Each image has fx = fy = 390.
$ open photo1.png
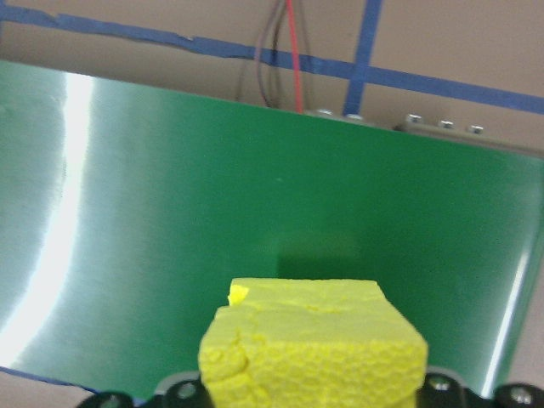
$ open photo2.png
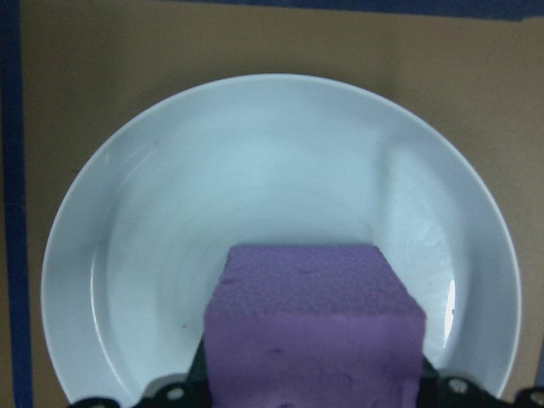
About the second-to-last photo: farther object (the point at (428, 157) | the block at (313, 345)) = The point at (428, 157)
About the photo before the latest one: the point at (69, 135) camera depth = 17.8 centimetres
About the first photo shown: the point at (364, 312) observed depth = 12.4 centimetres
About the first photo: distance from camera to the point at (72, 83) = 17.6 centimetres
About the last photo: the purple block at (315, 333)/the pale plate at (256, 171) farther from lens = The pale plate
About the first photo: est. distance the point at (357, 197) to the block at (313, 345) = 8.2 centimetres
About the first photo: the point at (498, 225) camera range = 16.8 centimetres
